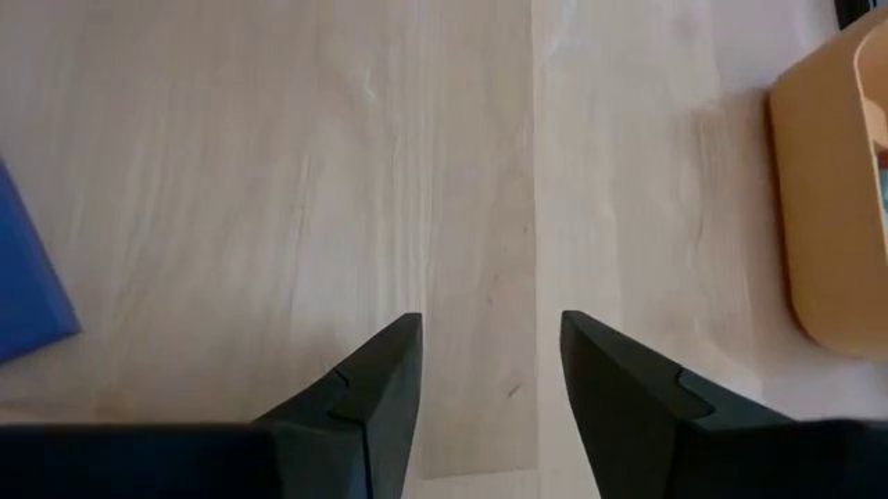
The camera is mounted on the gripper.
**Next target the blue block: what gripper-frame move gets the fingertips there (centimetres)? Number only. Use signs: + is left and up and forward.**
+11.0, +0.2, +0.0

